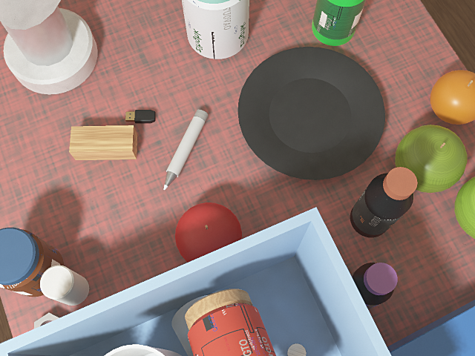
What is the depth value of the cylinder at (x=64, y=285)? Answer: 58.0cm
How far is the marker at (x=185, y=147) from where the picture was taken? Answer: 68.4cm
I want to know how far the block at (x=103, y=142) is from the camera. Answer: 67.3cm
